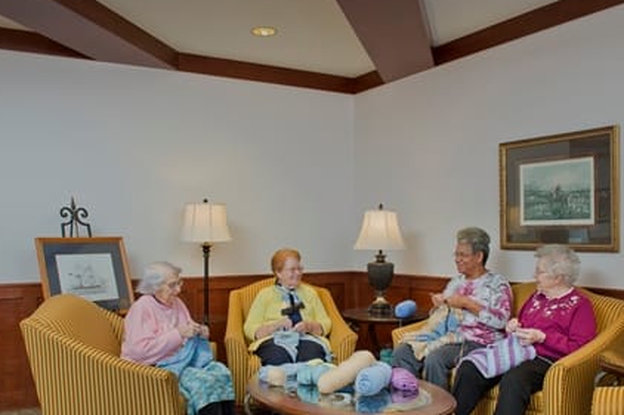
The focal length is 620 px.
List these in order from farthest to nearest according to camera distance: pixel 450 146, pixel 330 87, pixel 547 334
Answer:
pixel 330 87 > pixel 450 146 > pixel 547 334

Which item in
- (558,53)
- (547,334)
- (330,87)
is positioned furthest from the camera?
(330,87)

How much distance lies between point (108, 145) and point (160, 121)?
453 millimetres

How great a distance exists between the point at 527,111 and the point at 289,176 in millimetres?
2122

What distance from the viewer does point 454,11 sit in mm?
4104

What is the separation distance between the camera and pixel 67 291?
433 cm

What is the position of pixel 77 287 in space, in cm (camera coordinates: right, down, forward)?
(-165, 56, 437)

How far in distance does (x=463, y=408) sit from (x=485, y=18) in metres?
2.59

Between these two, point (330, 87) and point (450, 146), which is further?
point (330, 87)

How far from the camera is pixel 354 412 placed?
8.37 ft

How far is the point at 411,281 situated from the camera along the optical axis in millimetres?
5086

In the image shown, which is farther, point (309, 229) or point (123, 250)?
point (309, 229)

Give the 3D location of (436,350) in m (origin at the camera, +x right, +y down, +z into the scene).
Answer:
(0.73, 0.84, 3.60)

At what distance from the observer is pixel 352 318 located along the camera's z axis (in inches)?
174

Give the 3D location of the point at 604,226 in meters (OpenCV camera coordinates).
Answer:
(1.77, 0.12, 3.74)

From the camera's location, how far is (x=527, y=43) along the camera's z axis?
4.25 metres

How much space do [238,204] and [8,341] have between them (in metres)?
2.03

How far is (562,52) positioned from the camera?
13.2 ft

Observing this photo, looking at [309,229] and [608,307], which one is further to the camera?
[309,229]

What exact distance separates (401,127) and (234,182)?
1478 mm

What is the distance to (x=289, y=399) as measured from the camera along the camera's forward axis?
2759 mm

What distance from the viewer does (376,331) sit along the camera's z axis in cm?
518

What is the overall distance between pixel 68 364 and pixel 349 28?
114 inches
